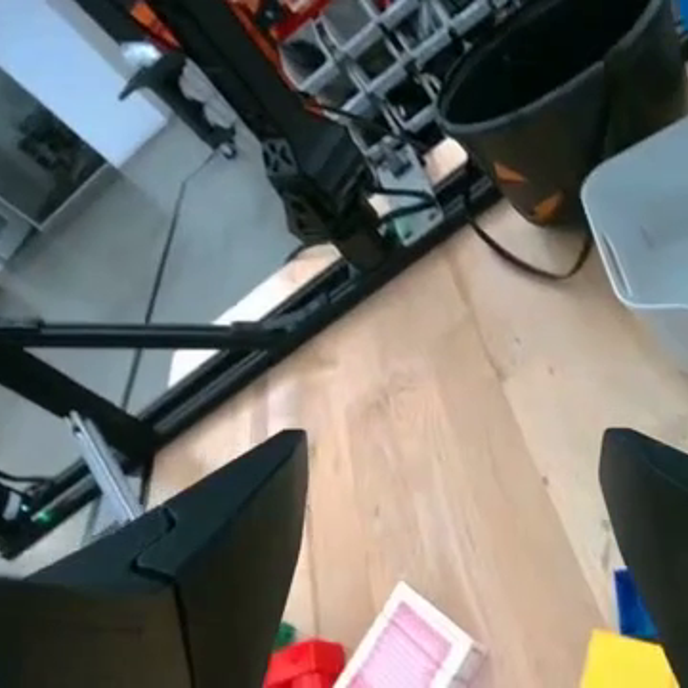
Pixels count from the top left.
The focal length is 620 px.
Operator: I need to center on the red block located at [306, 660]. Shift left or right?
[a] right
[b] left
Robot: [b]
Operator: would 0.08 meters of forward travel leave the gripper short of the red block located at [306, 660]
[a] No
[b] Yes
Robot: [b]
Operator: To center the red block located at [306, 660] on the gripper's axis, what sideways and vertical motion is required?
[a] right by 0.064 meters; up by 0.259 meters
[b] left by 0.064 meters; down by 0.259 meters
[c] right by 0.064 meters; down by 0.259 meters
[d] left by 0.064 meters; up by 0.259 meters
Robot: [b]
